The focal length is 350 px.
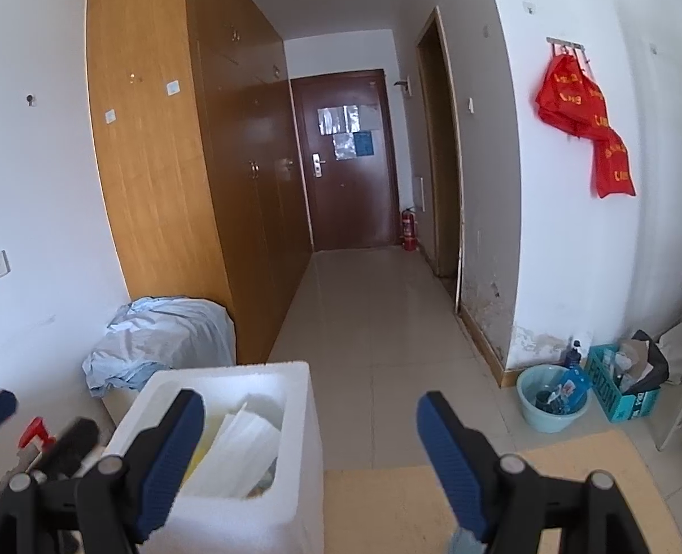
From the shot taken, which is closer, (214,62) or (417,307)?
(214,62)

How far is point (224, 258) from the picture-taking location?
1.487 metres

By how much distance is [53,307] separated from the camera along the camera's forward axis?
3.349 ft

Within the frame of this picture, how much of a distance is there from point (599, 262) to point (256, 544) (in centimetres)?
168.2

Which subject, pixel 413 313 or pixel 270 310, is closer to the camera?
pixel 270 310

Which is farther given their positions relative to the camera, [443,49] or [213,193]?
[443,49]

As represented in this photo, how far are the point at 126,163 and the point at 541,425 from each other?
2.145 meters

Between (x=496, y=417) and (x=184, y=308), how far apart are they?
1.478 meters

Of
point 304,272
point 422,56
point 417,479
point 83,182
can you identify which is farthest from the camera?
point 304,272

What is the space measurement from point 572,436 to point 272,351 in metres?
1.722

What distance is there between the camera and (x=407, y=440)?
4.252ft

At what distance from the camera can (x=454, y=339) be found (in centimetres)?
198.3

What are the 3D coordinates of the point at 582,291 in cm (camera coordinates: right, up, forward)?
(112.5, -4.4, 132.2)

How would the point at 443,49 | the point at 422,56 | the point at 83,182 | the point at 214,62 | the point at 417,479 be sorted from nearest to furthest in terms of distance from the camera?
1. the point at 417,479
2. the point at 83,182
3. the point at 214,62
4. the point at 443,49
5. the point at 422,56

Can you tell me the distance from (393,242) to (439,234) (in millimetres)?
1201

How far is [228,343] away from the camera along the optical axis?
57.86 inches

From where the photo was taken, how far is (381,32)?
3.147m

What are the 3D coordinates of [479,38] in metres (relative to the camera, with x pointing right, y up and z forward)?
(0.653, 1.095, 1.209)

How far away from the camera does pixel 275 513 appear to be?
172 millimetres

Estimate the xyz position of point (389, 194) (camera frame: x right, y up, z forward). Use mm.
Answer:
(551, 924, 3775)

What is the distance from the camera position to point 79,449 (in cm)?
11.1

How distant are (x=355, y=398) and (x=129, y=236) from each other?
135.6 cm

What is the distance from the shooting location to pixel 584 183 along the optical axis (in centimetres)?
115.8
